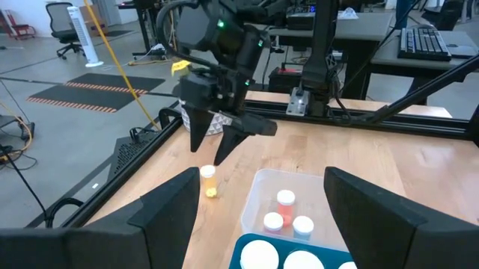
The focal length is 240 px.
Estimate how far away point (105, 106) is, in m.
2.777
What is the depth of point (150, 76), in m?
3.536
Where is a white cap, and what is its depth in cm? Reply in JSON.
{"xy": [260, 257], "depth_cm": 28.3}
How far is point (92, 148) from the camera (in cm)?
209.8
